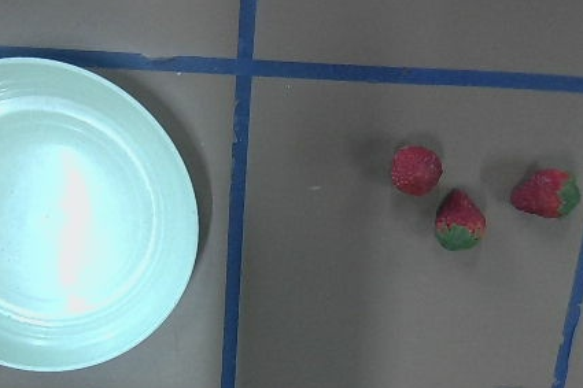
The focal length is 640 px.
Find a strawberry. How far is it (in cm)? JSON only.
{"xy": [548, 195], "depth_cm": 39.4}
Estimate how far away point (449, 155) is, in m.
0.412
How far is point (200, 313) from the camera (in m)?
0.436
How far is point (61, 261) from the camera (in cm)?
41.6
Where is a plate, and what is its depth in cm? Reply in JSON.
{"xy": [36, 202], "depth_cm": 40.5}
